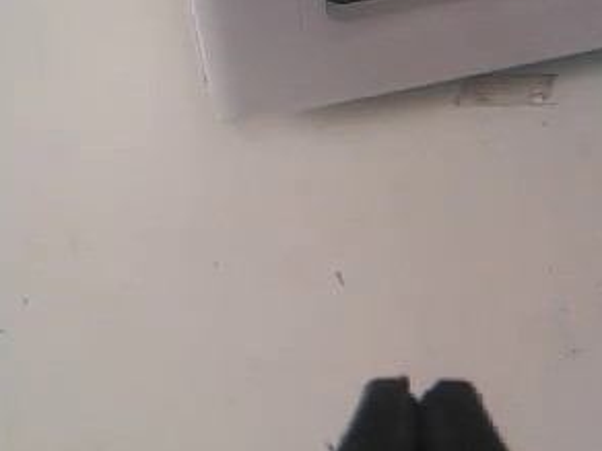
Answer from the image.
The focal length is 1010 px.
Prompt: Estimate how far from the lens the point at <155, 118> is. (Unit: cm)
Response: about 49.9 cm

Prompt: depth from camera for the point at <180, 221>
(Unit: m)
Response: about 0.467 m

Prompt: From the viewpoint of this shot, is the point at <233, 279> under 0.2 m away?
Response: no

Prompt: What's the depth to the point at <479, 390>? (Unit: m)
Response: about 0.417 m

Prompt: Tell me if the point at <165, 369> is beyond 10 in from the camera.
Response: yes

